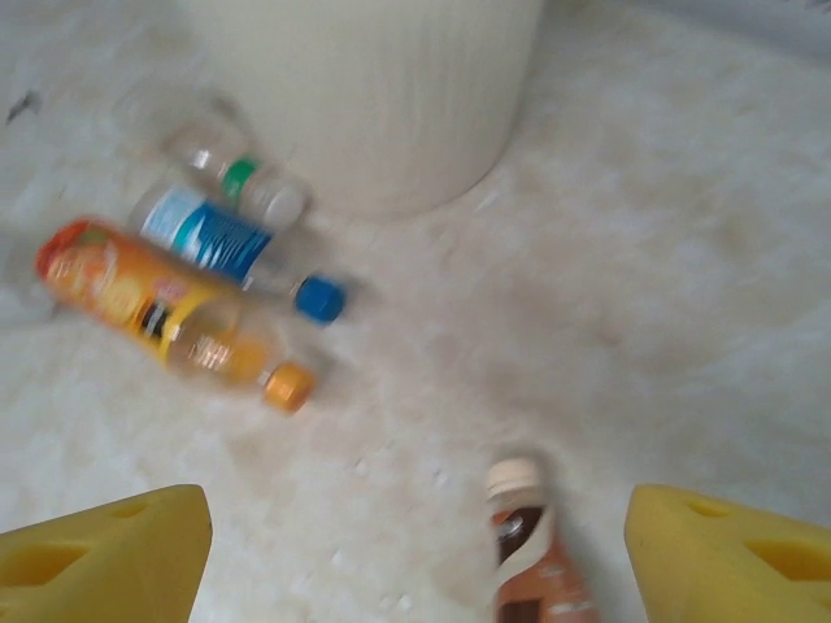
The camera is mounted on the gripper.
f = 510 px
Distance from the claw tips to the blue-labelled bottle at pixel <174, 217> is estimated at 31.7 cm.
